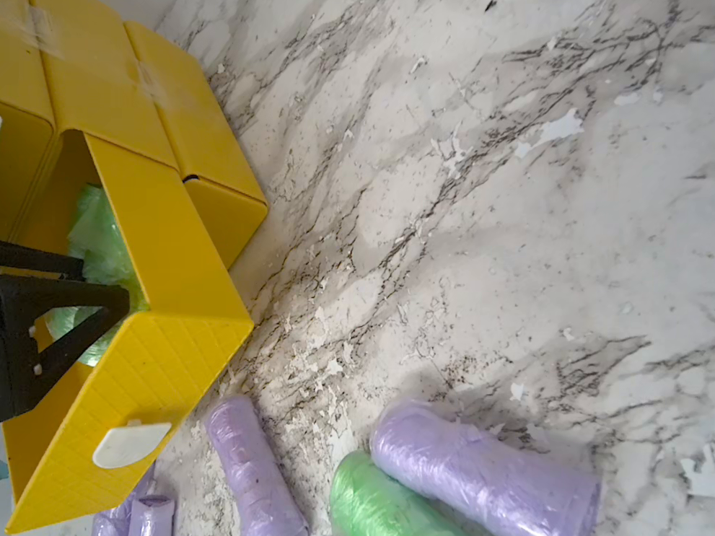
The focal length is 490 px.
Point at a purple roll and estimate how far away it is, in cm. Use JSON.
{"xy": [522, 494], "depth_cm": 19.7}
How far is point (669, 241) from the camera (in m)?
0.202
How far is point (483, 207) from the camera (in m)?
0.260
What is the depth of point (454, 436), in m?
0.226
